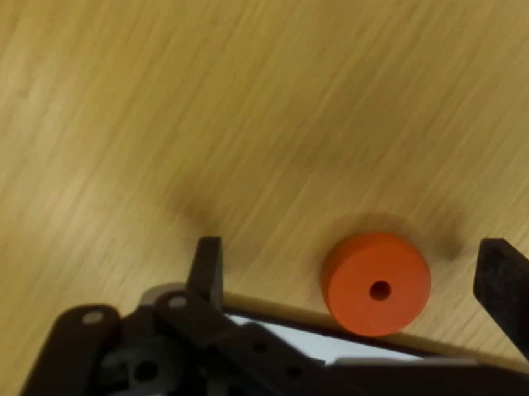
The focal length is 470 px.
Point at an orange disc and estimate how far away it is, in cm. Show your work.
Position in the image: (376, 271)
Edges: (322, 284), (430, 284)
Size in pixels = 430 - 322 = 108 px
Real size ≈ 3.7 cm
Distance = focal length * real size / size in pixels = 470 * 3.7 / 108 = 16.1 cm
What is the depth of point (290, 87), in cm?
14.6
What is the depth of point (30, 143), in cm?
14.7
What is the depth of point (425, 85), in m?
0.149
